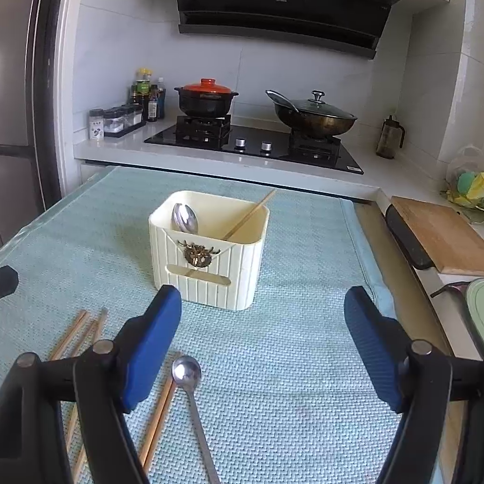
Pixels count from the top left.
(1) How wide must the gripper open to fit around the box @ (212, 270) in centimeters? Just the number.
Solution: 15.5
(2) which one closer to camera, the wooden cutting board @ (455, 247) or the spoon @ (186, 370)?
Solution: spoon
(3) Find the distance between the box @ (212, 270) and the camera. Give it in centimeters. Just the number.
Solution: 38.6
